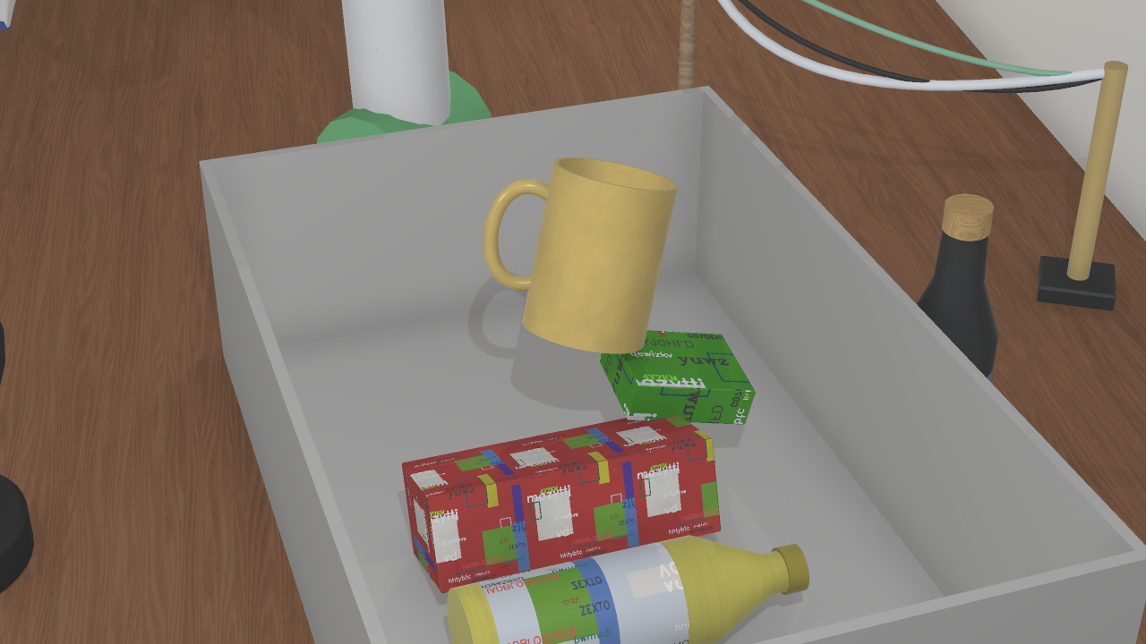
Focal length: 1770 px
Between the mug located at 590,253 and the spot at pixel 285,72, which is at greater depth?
the spot at pixel 285,72
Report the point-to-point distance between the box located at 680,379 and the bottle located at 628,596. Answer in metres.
~0.19 meters
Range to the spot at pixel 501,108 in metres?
~1.74 meters
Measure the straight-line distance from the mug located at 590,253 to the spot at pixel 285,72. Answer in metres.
~0.77 meters
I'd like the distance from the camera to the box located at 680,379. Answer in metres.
~1.19 meters
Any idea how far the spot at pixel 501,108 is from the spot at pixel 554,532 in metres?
~0.72 meters
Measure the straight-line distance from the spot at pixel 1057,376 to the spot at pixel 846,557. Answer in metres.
~0.29 meters
